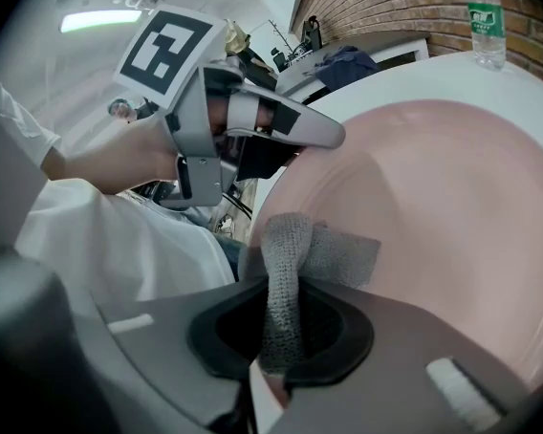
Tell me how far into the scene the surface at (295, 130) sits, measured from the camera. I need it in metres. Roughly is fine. 0.10 m
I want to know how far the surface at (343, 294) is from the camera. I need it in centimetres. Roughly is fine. 7 cm
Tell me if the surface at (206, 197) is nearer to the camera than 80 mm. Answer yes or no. No
